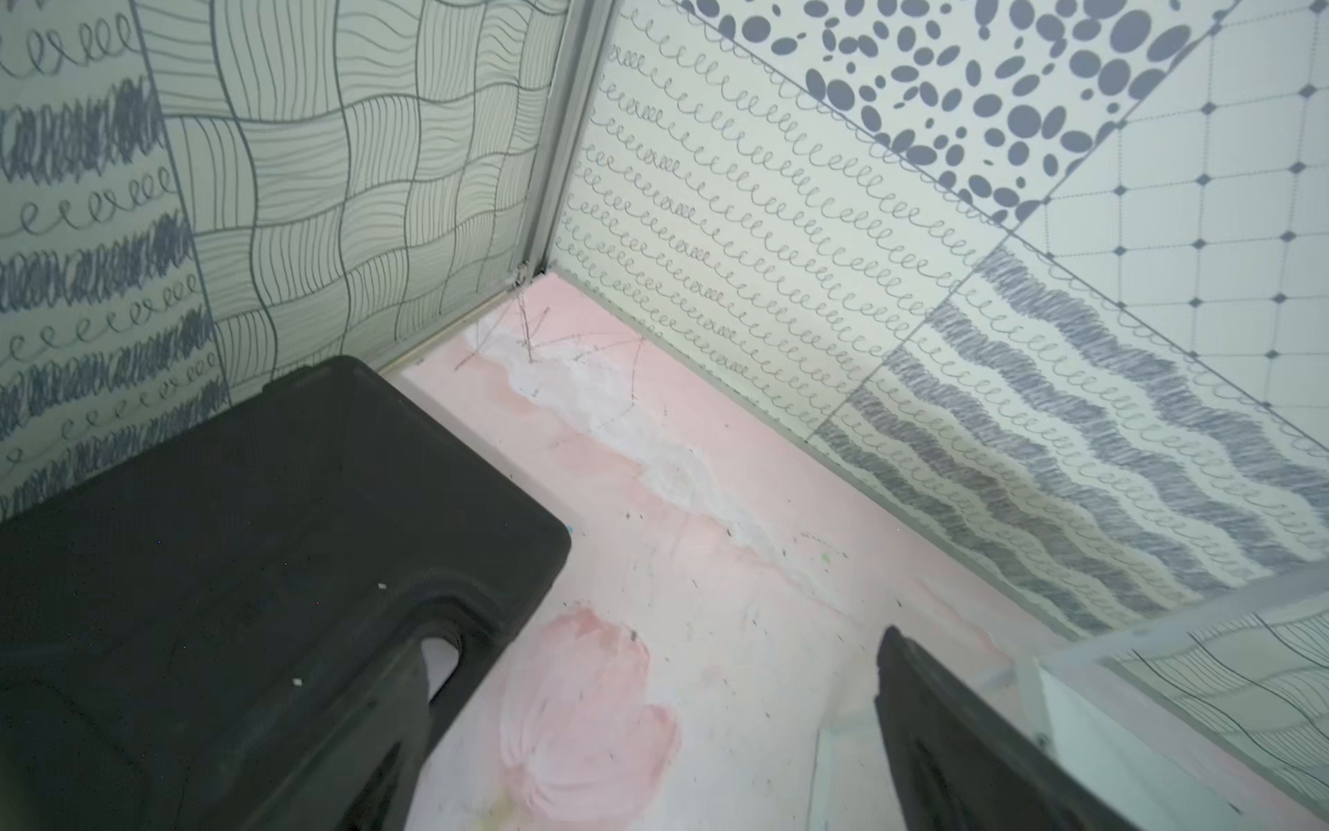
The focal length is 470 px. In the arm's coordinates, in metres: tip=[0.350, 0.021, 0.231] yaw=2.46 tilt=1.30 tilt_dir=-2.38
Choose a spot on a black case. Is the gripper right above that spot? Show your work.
Black case: at (250, 538)
Where the gripper would land: (477, 812)
Offset right in the picture: about -0.131 m
Offset up in the picture: about 0.078 m
Picture right, in the arm's axes = (cos(yaw), sin(yaw)) = (cos(2.46), sin(2.46)) = (-0.777, 0.630)
Picture up, in the arm's axes = (-sin(yaw), cos(yaw)) = (-0.630, -0.777)
Move = offset right * picture right + offset up * picture up = -0.131 * (-0.777, 0.630) + 0.078 * (-0.630, -0.777) = (0.053, -0.143) m
Goal = tip + move = (0.350, 0.021) + (0.053, -0.143) = (0.403, -0.122) m
Distance to move = sqrt(0.053^2 + (-0.143)^2) = 0.153 m
Lined up (within 0.02 m)? 0.153 >= 0.02, so no
